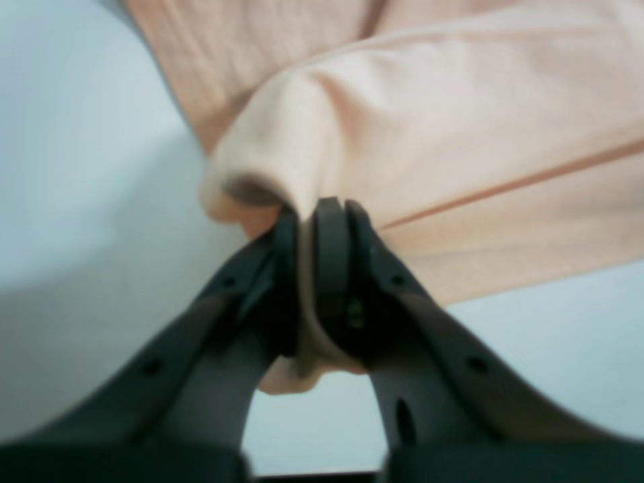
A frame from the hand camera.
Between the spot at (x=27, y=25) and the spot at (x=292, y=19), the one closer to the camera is the spot at (x=292, y=19).
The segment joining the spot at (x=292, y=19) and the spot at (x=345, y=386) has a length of 16 cm.
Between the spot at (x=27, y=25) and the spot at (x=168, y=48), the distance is 8 cm.
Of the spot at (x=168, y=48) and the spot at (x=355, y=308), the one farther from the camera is the spot at (x=168, y=48).
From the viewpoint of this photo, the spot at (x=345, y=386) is 17 cm away.
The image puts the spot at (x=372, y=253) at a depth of 9 cm.
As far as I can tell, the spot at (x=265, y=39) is 16 cm from the camera.
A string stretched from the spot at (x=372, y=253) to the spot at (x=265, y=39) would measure 12 cm.
